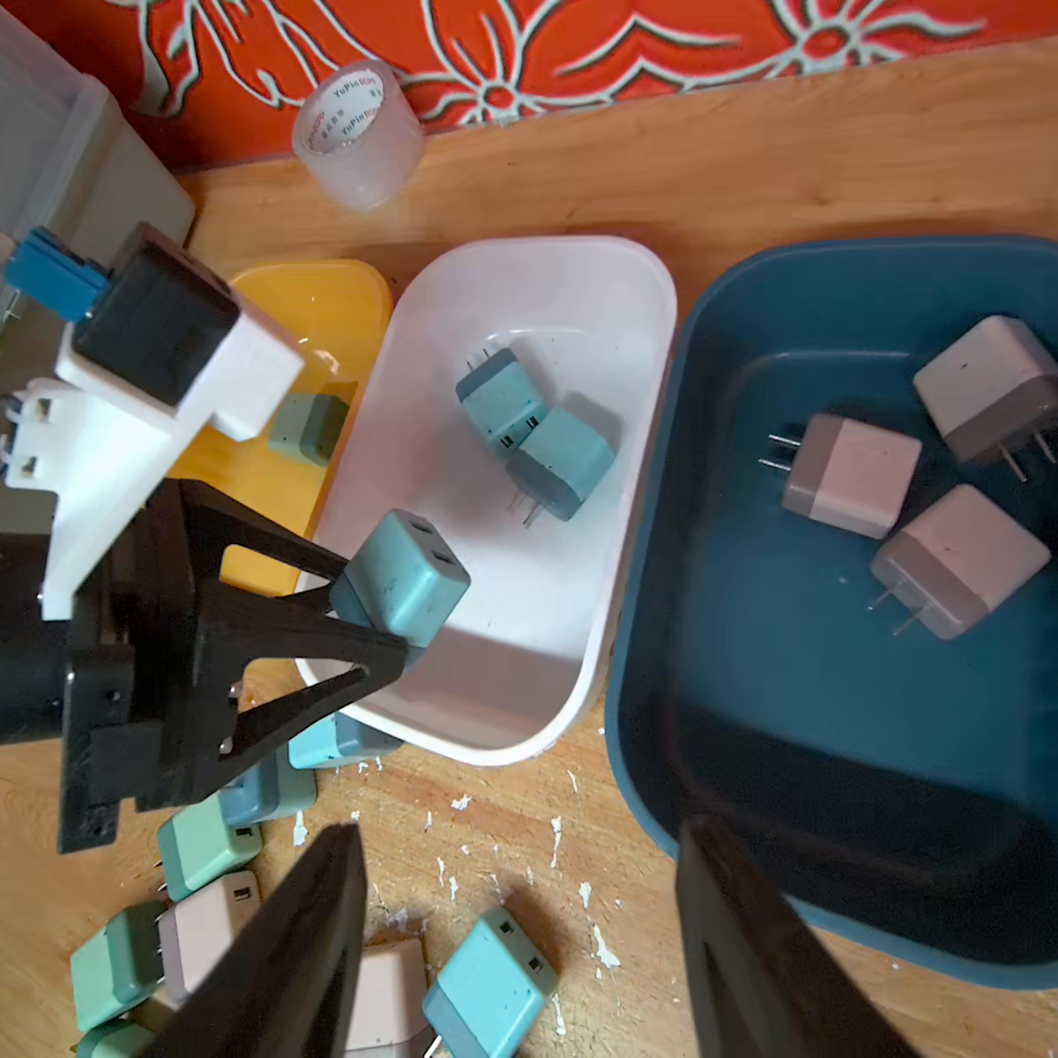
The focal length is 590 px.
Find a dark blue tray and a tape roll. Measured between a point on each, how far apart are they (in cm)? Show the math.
Dark blue tray: pixel (882, 734), depth ≈ 24.9 cm
Tape roll: pixel (357, 128), depth ≈ 49.5 cm
Gap across the image ≈ 48.2 cm
Depth gap = 49.5 - 24.9 = 24.6 cm
Distance = sqrt(gap across the image^2 + depth gap^2) = sqrt(48.2^2 + 24.6^2) = 54.1 cm
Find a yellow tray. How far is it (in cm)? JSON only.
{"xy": [324, 310], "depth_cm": 42.7}
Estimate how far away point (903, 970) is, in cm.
22.6
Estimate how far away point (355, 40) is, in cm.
46.3
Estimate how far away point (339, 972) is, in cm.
7.6
